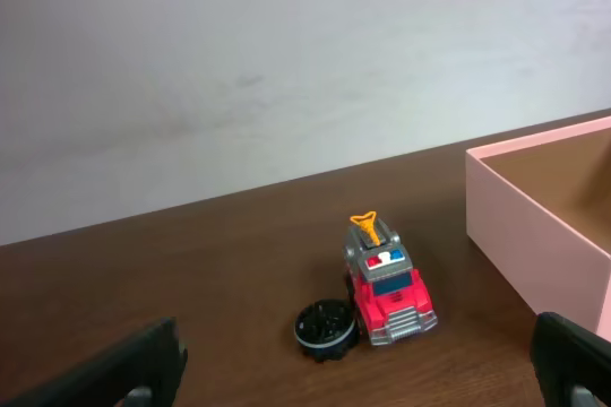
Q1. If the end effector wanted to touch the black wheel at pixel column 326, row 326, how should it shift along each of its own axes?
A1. left: 1.1 in / down: 6.0 in / forward: 6.2 in

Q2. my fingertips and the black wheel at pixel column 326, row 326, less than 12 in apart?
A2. yes

